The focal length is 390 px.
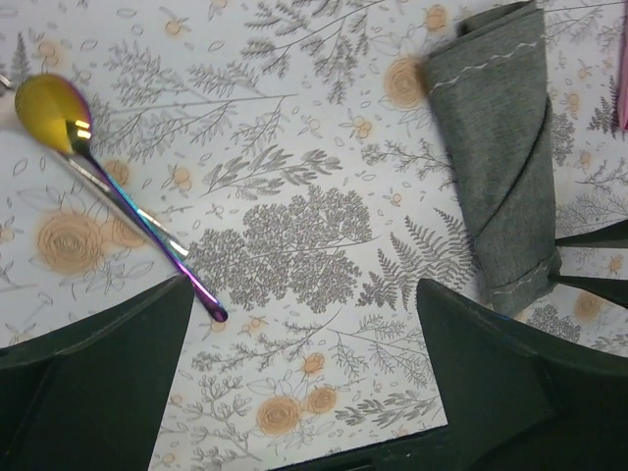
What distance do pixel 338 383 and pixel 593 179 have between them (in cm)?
32.8

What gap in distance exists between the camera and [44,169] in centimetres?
25.1

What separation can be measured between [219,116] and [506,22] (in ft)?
0.738

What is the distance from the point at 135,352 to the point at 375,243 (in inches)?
9.98

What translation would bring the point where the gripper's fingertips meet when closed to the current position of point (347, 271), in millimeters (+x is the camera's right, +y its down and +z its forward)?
(37, 10, 180)

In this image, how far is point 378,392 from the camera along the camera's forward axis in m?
0.366

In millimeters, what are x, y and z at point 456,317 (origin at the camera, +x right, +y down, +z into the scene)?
(43, 22, 110)

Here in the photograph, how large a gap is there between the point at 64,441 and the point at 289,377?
27.6 cm

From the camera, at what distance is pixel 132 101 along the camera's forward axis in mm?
258

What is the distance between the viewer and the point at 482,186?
0.326 metres

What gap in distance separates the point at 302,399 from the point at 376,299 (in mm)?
111

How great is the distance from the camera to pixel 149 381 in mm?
112

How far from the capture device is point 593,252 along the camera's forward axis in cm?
40.8

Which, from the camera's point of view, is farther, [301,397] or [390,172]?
[301,397]

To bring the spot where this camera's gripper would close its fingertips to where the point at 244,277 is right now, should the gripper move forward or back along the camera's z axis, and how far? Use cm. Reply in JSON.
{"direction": "forward", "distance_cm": 15.6}

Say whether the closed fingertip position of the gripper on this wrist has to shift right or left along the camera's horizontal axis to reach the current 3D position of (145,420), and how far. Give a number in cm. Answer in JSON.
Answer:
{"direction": "left", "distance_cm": 4.5}

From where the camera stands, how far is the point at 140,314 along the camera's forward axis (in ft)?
0.344

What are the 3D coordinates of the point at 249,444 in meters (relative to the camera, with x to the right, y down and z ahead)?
(-0.050, 0.182, 0.338)

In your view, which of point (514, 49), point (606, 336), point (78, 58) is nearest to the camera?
point (78, 58)

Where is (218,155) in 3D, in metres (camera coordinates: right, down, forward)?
(-0.064, -0.061, 0.281)

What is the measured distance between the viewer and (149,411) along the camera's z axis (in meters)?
0.111

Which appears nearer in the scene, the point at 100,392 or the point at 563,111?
the point at 100,392

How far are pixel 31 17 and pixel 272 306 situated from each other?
9.90 inches

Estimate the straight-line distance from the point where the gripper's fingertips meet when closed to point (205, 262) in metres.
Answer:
0.163

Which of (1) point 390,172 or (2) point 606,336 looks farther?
(2) point 606,336

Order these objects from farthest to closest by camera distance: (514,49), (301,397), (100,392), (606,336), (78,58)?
(606,336) → (301,397) → (514,49) → (78,58) → (100,392)

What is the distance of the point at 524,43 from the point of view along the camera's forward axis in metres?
0.286
